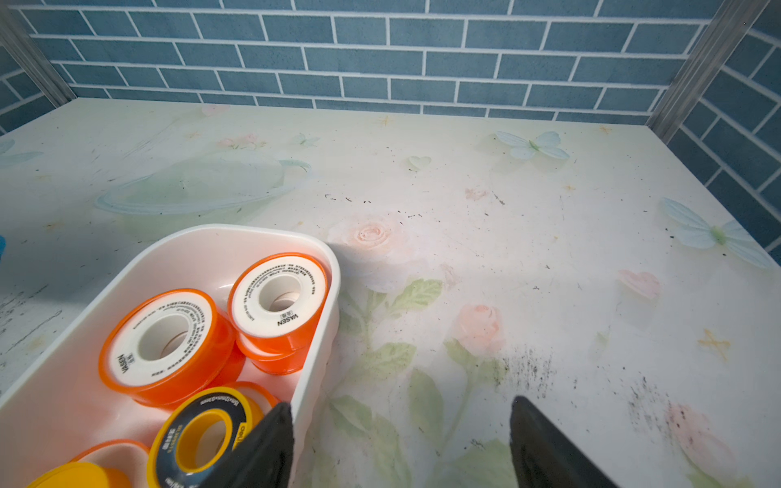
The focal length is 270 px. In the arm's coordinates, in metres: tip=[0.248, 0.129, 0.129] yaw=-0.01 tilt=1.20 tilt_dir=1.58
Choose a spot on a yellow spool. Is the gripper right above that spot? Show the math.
Yellow spool: at (82, 473)
Where the gripper would land: (402, 463)
Gap right in the image ~ -0.180 m
Gap up in the image ~ -0.010 m
Image right, in the arm's axes = (cos(yaw), sin(yaw)) = (cos(-0.01), sin(-0.01)) = (1.000, -0.010)
Image up, in the arm's axes = (-sin(yaw), cos(yaw)) = (0.010, 1.000)
Move = gap right * image right + gap up * image up = -0.180 * (1.000, -0.010) + (-0.010) * (0.010, 1.000) = (-0.180, -0.008) m
New position = tip + move = (0.248, 0.129) + (-0.180, -0.008) = (0.068, 0.121) m
Distance to move = sqrt((-0.180)**2 + (-0.008)**2) = 0.180 m
Lined up (within 0.02 m)? 0.180 >= 0.02, so no
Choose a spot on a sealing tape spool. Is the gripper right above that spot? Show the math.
Sealing tape spool: at (180, 322)
Where the gripper would land: (402, 463)
Gap right in the image ~ -0.162 m
Gap up in the image ~ 0.072 m
Image right, in the arm's axes = (cos(yaw), sin(yaw)) = (cos(-0.01), sin(-0.01)) = (1.000, -0.010)
Image up, in the arm's axes = (-sin(yaw), cos(yaw)) = (0.010, 1.000)
Move = gap right * image right + gap up * image up = -0.162 * (1.000, -0.010) + 0.072 * (0.010, 1.000) = (-0.161, 0.074) m
New position = tip + move = (0.248, 0.129) + (-0.161, 0.074) = (0.087, 0.203) m
Distance to move = sqrt((-0.161)**2 + 0.074**2) = 0.177 m
Lined up (within 0.02 m)? 0.177 >= 0.02, so no
